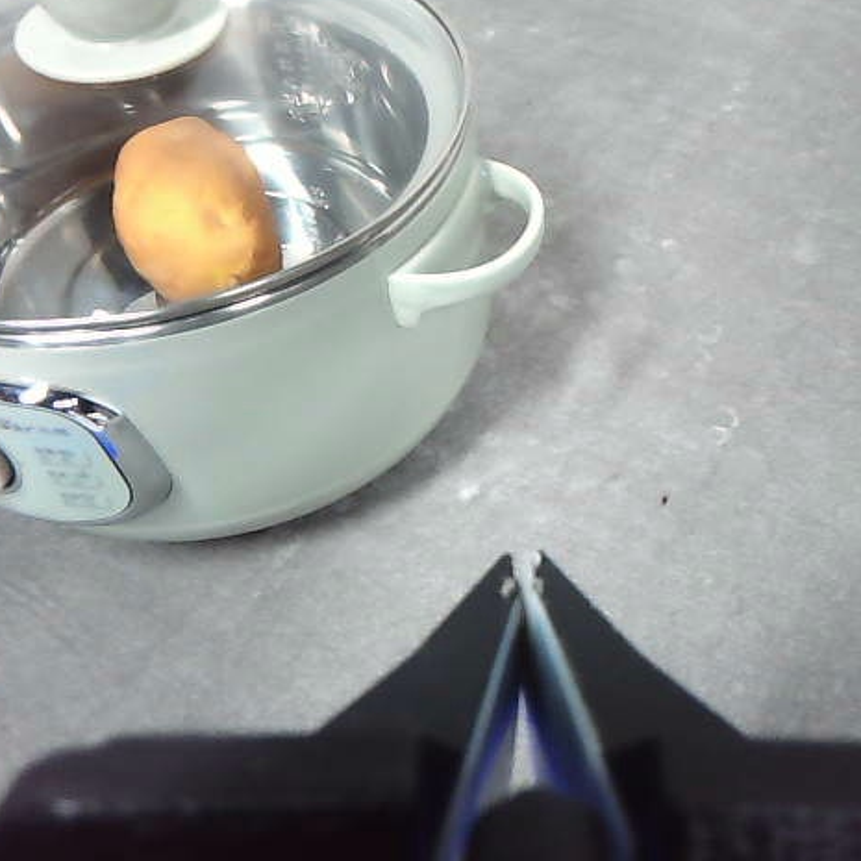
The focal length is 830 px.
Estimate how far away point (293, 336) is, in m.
0.27
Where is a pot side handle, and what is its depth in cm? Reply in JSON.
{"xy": [417, 295], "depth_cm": 28.0}
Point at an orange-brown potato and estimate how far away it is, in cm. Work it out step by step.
Pixel: (195, 221)
Endpoints: (118, 231), (262, 183)
Size in the image = √((262 - 118)² + (231 - 183)²) = 152 px
Real size ≈ 5.9 cm
Distance = focal length · real size / size in the image = 830 · 5.9 / 152 = 32.2 cm
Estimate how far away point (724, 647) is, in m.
0.33
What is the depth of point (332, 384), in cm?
28.8
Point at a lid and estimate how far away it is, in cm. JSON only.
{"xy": [330, 73], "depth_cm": 37.8}
